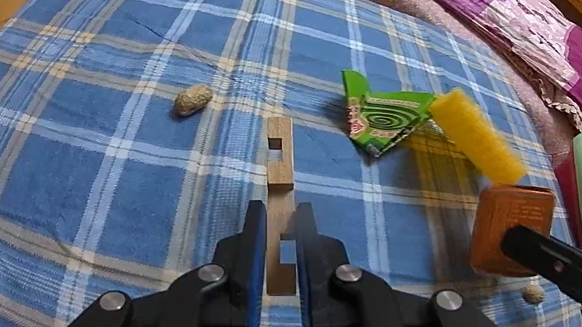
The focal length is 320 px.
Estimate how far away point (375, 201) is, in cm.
19.0
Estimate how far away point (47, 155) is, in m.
0.146
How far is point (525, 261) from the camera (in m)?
0.122
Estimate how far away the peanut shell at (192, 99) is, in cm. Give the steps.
Actual size ~ 2.6 cm
Endpoints: (173, 108), (212, 92)
Apparent size = sqrt((212 - 173)**2 + (108 - 92)**2) = 42 px
Distance from the camera = focal length * actual size / apparent size = 320 * 2.6 / 42 = 19.8 cm
